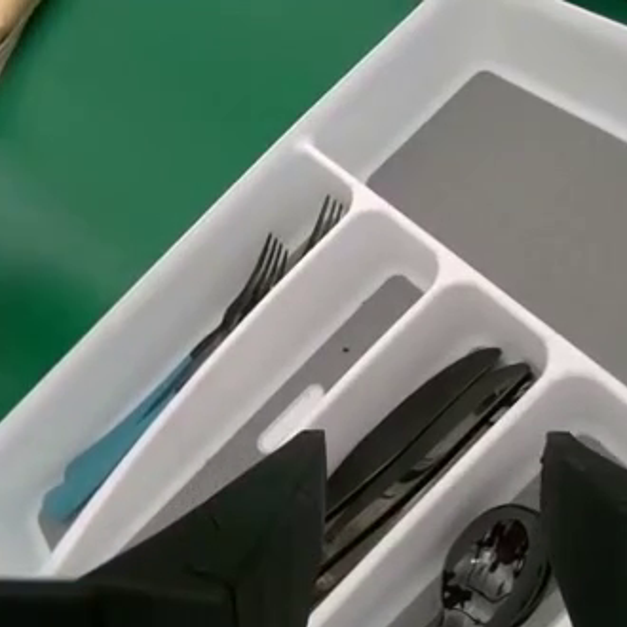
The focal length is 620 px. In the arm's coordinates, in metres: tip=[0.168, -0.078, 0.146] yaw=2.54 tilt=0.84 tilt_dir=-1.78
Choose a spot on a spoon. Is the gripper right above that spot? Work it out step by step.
Spoon: at (496, 559)
Going straight down, the gripper lands at: (552, 534)
Error right in the picture ≈ -0.017 m
Error up in the picture ≈ -0.010 m
Picture right, in the arm's axes = (cos(yaw), sin(yaw)) = (cos(2.54), sin(2.54)) = (-0.824, 0.566)
Picture up, in the arm's axes = (-sin(yaw), cos(yaw)) = (-0.566, -0.824)
Move = error right × picture right + error up × picture up = -0.017 × (-0.824, 0.566) + (-0.010) × (-0.566, -0.824) = (0.020, -0.001) m
New position = tip + move = (0.168, -0.078) + (0.020, -0.001) = (0.188, -0.079) m
Length of the move = √(0.020² + (-0.001)²) = 0.02002 m
Lined up (within 0.02 m)? 0.02002 ≥ 0.02, so no
